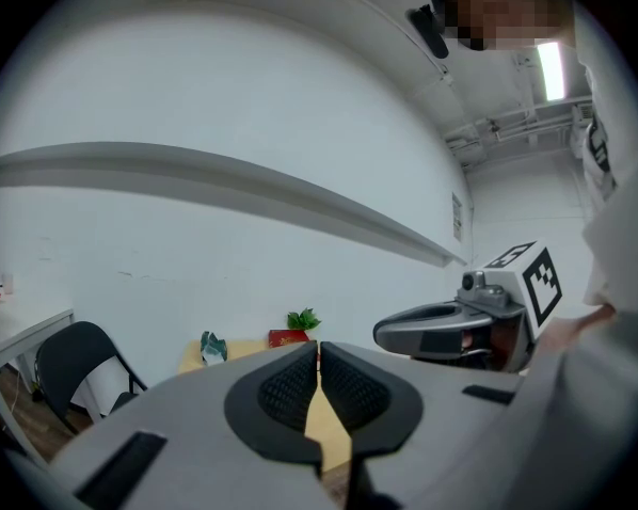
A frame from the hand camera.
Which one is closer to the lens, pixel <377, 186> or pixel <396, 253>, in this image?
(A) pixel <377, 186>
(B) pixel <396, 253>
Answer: (A) pixel <377, 186>
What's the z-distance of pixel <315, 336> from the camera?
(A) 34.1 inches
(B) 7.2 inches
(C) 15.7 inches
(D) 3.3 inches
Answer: (A) 34.1 inches
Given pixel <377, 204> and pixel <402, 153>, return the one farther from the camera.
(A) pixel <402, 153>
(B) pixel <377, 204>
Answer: (A) pixel <402, 153>
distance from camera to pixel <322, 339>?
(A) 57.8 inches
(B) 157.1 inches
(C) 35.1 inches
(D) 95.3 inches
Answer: (C) 35.1 inches
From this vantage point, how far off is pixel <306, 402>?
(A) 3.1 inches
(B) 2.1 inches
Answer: (A) 3.1 inches
